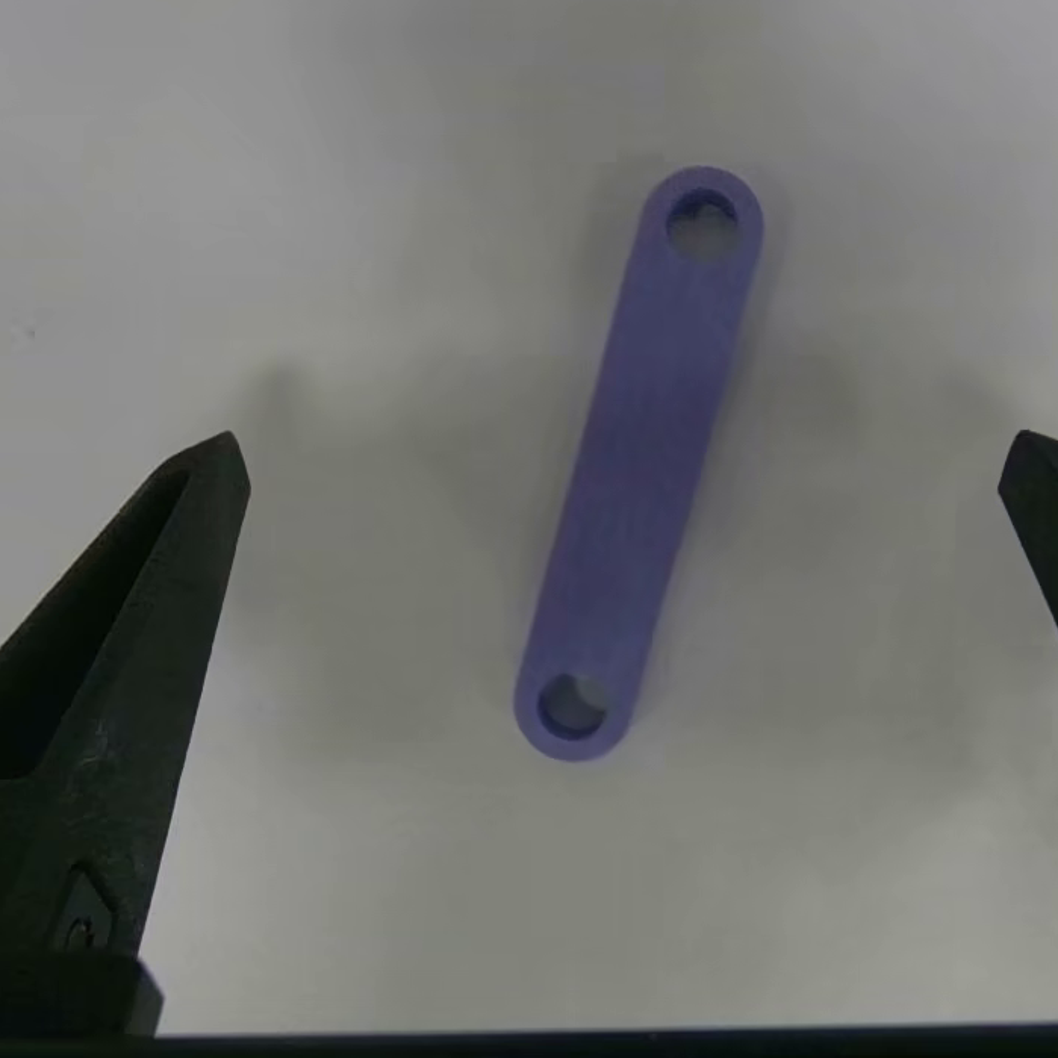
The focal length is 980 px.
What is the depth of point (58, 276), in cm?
15.5
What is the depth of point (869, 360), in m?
0.14
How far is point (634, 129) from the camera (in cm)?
14.7
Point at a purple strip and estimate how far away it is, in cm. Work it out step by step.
Location: (678, 306)
Edges: (561, 758), (716, 170)
Span in the image = sqrt((716 - 561)**2 + (758 - 170)**2) = 608 px
Actual span ~ 8.8 cm
Distance from the camera = focal length * actual span / span in the image = 980 * 8.8 / 608 = 14.2 cm
